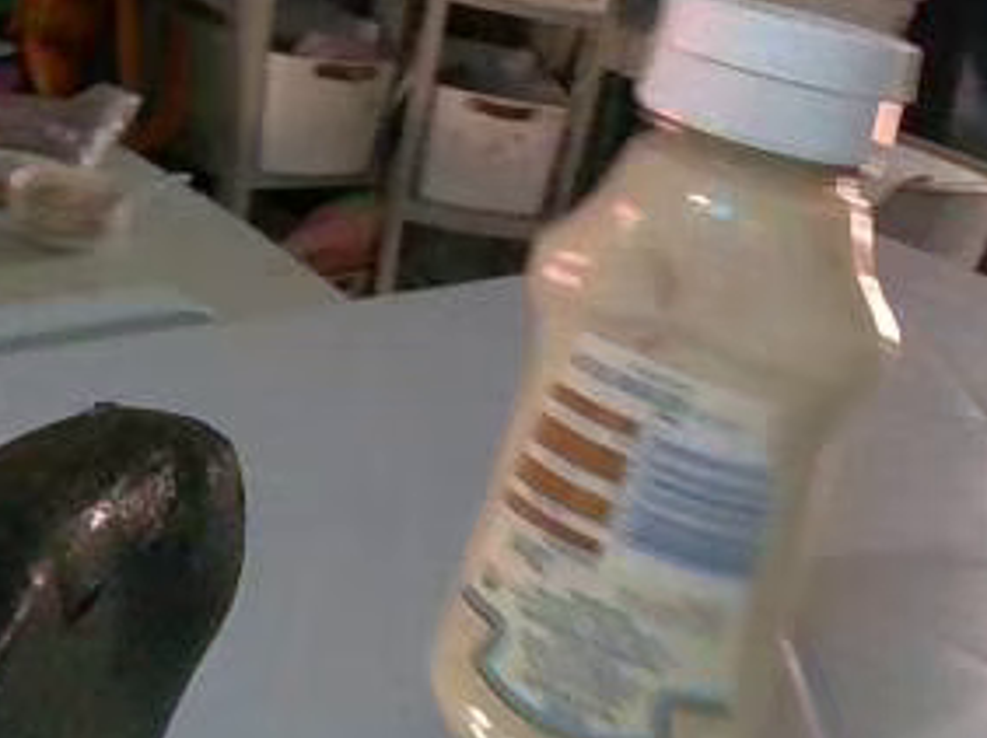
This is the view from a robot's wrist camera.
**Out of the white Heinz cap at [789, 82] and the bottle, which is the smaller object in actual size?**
the white Heinz cap

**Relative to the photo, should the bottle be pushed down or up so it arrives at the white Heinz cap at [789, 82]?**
up

